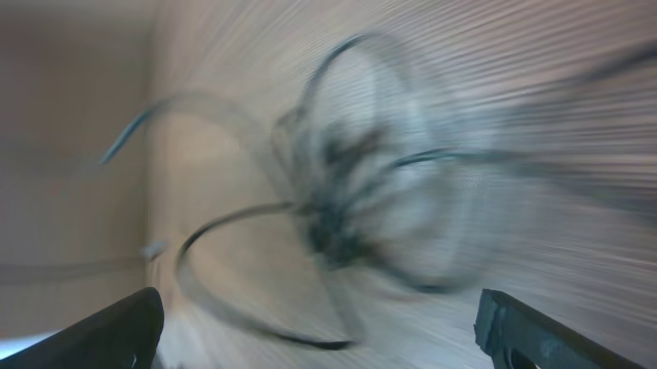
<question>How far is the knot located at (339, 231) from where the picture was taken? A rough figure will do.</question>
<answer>21 cm</answer>
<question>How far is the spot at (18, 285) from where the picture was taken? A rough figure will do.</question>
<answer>75 cm</answer>
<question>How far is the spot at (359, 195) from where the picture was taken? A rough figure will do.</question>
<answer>20 cm</answer>
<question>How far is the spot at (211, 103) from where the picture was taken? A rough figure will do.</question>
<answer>43 cm</answer>
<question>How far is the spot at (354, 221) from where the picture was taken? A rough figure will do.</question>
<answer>20 cm</answer>
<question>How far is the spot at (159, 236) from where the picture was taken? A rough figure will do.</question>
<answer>72 cm</answer>
